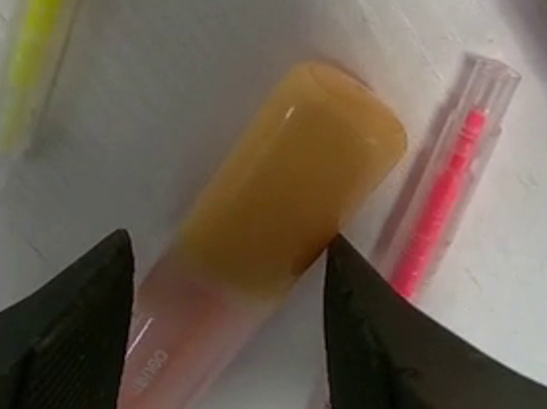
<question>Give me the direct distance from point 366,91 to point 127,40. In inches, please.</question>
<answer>Roughly 1.7 in.</answer>
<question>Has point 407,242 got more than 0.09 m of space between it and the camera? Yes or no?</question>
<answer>Yes.</answer>
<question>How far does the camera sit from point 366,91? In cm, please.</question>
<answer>Roughly 13.2 cm.</answer>
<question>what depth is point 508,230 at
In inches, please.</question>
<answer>Roughly 5.9 in.</answer>
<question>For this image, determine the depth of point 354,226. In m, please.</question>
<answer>Roughly 0.151 m.</answer>
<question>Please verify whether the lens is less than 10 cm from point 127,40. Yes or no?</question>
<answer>No.</answer>
